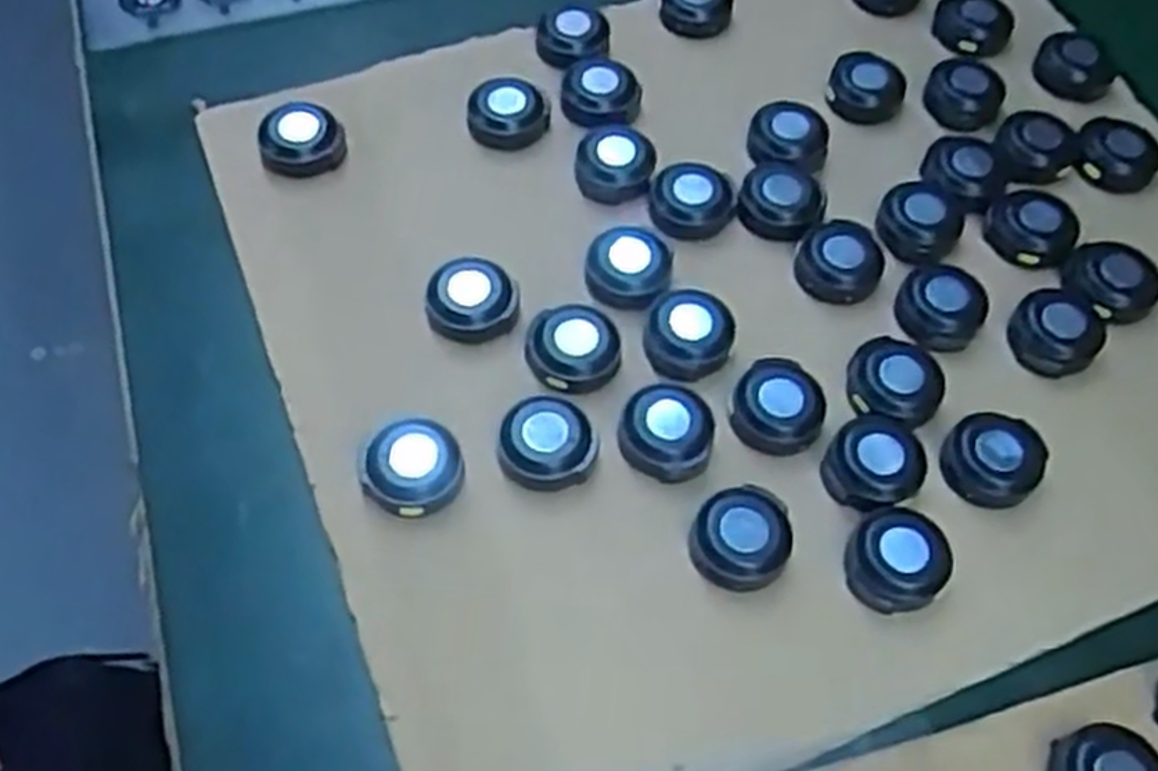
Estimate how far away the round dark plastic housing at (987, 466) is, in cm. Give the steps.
Edge pixels: (939, 459), (1047, 459)
Real size ≈ 3.4 cm
Size in pixels = 1047 - 939 = 108 px
Focal length ≈ 1100 px
Depth = focal length · real size / size in pixels = 1100 · 3.4 / 108 = 34.6 cm
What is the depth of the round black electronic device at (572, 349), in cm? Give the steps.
Edge pixels: (524, 350), (621, 350)
Real size ≈ 3.2 cm
Size in pixels = 621 - 524 = 97 px
Depth = focal length · real size / size in pixels = 1100 · 3.2 / 97 = 36.3 cm
